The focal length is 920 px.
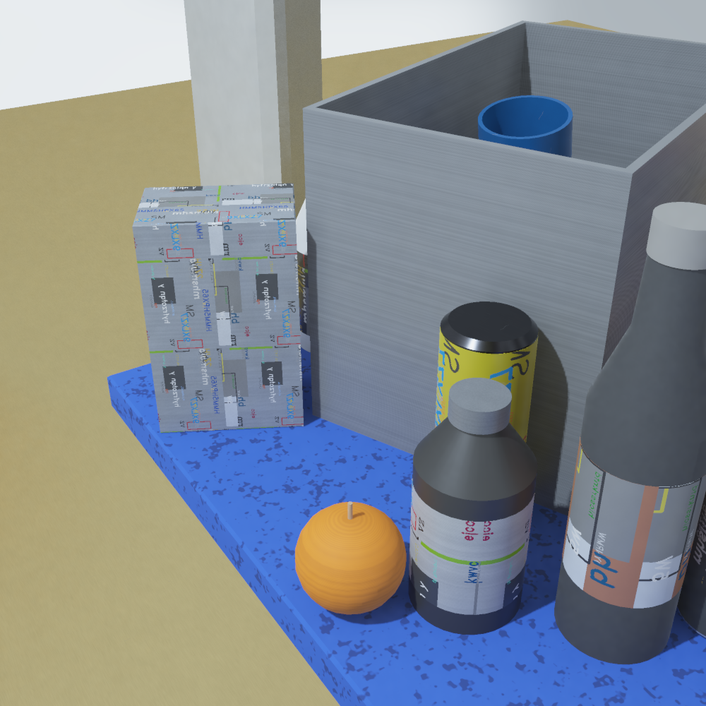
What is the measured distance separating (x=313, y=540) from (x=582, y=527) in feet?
0.443

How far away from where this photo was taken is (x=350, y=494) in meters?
0.582

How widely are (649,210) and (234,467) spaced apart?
0.303 metres

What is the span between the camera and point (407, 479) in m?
0.595

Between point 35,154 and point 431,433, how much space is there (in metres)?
3.911

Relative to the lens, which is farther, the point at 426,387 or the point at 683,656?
the point at 426,387

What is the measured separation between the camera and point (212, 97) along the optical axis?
7.784ft

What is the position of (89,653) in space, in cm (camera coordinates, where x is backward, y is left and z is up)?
(-166.1, 47.5, -54.1)

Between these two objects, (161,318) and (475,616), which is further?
(161,318)

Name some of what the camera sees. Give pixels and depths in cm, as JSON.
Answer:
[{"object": "box", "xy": [222, 305], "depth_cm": 59.1}]

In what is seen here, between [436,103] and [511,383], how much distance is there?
26.4cm

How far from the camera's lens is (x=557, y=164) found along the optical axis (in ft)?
1.535

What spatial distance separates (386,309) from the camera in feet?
1.887

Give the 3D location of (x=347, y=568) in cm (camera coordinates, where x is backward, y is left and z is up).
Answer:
(-46.5, 0.3, -10.9)

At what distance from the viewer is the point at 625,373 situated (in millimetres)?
401

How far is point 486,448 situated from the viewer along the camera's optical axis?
1.440ft

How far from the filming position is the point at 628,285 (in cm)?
50.2
